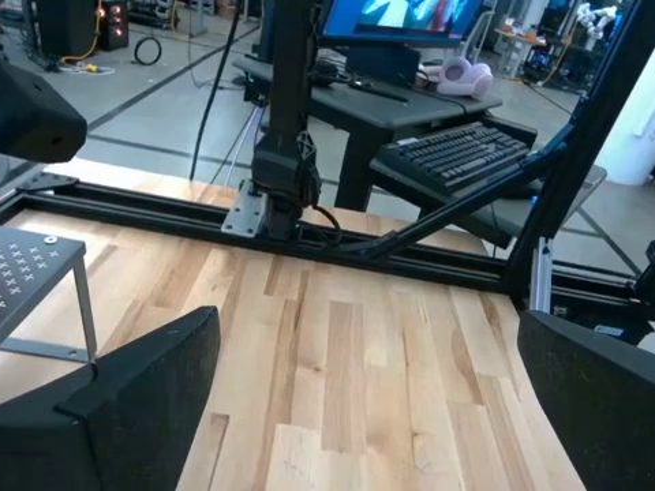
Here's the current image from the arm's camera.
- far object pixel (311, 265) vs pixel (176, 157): pixel (176, 157)
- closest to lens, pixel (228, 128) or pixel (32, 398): pixel (32, 398)
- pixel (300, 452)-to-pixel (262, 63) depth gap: 62.7 centimeters
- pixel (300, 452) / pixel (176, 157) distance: 263.8 centimeters
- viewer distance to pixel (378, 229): 75.7 centimeters
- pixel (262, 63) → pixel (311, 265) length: 60.0 centimeters
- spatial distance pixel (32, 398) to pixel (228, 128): 339.1 centimeters
